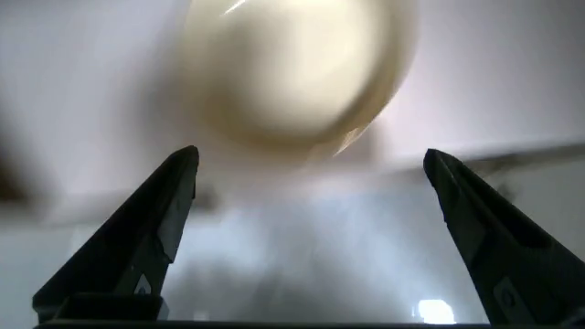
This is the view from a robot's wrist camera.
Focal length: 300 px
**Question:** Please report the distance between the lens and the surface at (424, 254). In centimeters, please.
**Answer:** 56.2 cm.

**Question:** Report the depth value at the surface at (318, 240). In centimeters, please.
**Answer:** 59.9 cm.

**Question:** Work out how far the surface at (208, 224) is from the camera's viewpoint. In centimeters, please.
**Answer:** 64.0 cm.

